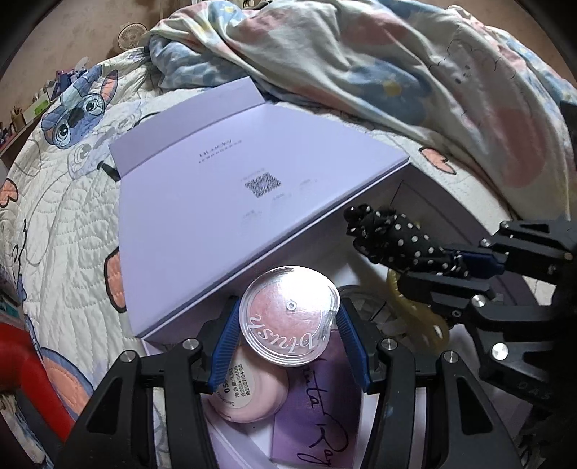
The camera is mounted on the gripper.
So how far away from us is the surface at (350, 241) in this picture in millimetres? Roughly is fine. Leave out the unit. 174
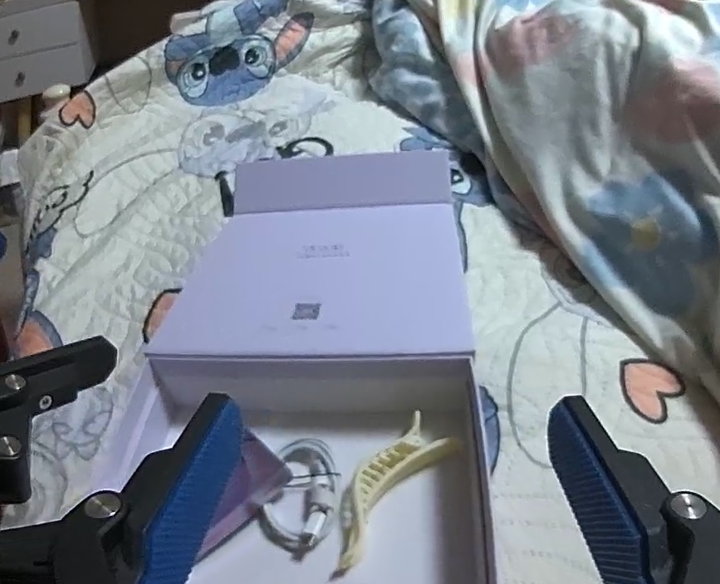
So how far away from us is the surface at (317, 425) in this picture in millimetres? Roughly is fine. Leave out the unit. 344
